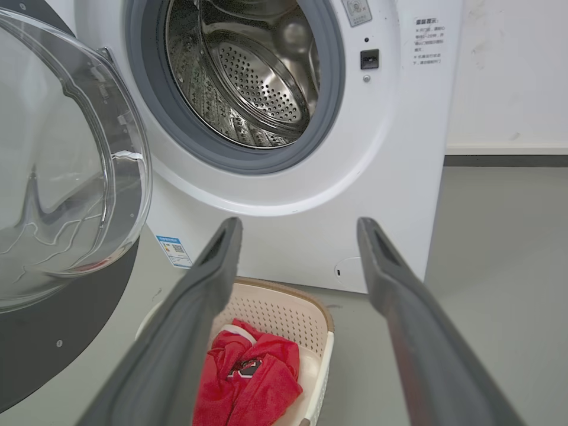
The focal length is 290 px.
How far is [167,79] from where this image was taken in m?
0.517

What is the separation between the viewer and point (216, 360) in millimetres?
499

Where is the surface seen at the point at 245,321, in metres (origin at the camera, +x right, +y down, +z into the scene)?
(-0.080, 0.225, 0.609)

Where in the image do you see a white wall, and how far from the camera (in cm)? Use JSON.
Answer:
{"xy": [556, 71], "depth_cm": 73.5}

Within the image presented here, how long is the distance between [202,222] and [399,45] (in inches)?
18.94

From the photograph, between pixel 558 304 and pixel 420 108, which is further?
pixel 558 304

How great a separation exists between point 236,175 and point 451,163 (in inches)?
31.00

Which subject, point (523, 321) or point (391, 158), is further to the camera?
point (523, 321)

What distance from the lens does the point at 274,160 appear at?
49.5 cm

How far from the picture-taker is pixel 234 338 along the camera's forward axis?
565 millimetres

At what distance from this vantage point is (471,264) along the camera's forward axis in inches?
26.21

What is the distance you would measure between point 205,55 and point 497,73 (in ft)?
2.683

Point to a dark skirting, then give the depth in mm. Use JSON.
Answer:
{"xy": [545, 161], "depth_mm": 872}

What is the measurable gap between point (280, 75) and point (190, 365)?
2.667ft

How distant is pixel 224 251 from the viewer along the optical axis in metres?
0.095

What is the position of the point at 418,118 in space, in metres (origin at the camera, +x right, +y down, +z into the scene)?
(0.170, -0.120, 0.364)

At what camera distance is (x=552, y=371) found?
46.2 cm

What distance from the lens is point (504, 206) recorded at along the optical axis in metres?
0.791

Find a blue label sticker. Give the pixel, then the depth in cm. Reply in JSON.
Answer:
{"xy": [173, 248], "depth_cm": 73.2}

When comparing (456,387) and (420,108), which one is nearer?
(456,387)
